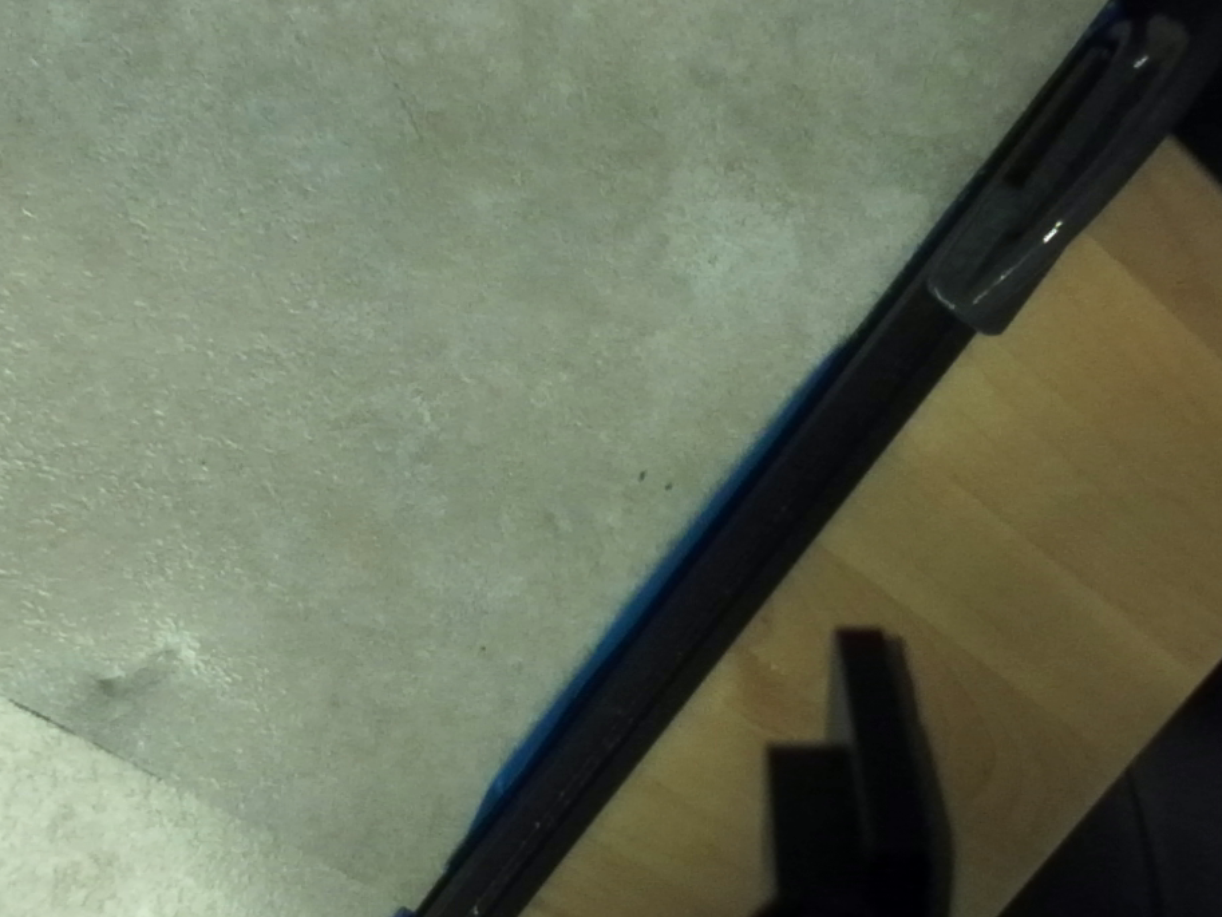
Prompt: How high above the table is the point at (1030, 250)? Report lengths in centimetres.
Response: 3.4 centimeters

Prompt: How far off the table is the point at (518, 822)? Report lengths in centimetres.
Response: 1.5 centimeters

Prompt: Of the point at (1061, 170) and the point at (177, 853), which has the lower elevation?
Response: The point at (177, 853)

